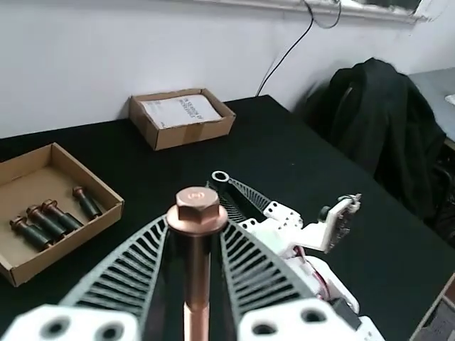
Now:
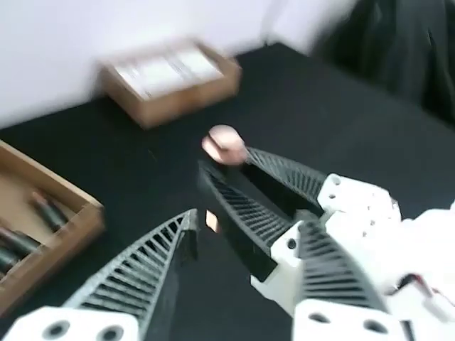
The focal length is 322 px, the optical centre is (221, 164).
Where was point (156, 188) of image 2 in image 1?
[158, 196]
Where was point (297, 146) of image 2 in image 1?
[267, 183]
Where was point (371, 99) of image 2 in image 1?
[332, 156]
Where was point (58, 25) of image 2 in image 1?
[107, 64]
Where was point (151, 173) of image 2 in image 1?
[155, 184]
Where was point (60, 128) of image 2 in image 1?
[93, 139]
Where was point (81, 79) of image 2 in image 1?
[112, 103]
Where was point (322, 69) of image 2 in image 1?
[299, 125]
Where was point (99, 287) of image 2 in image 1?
on the gripper
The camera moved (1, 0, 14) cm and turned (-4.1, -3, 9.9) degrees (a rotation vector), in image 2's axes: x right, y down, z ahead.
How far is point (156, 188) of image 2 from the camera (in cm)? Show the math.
In image 1: (158, 196)
Lens distortion: small
Without the rotation = (158, 196) rotated by (4.1, 3, -9.9) degrees = (180, 182)
Shift in x = 180 - 156 = 24 px
Pixels from centre = 180 - 221 = -41 px
Depth = (focal length * move right - pixels from centre * move ahead) / shift = (322 * 1 - (-41) * 14) / 24 = (322 - (-574)) / 24 = 896 / 24 = 37.3 cm
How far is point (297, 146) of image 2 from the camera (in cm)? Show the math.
In image 1: (267, 183)
Lens distortion: small
Without the rotation = (267, 183) rotated by (4.1, 3, -9.9) degrees = (285, 150)
Shift in x = 285 - 297 = -12 px
Pixels from centre = 285 - 221 = 64 px
Depth = (focal length * move right - pixels from centre * move ahead) / shift = (322 * 1 - 64 * 14) / (-12) = (322 - 896) / (-12) = -574 / (-12) = 47.8 cm
